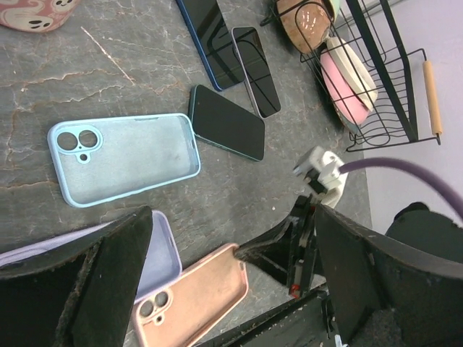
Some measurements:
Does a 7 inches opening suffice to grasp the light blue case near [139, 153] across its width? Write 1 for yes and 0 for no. 1
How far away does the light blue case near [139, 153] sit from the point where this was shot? 0.295 metres.
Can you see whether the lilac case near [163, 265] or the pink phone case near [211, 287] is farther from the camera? The pink phone case.
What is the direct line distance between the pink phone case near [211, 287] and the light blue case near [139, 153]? 0.179 metres.
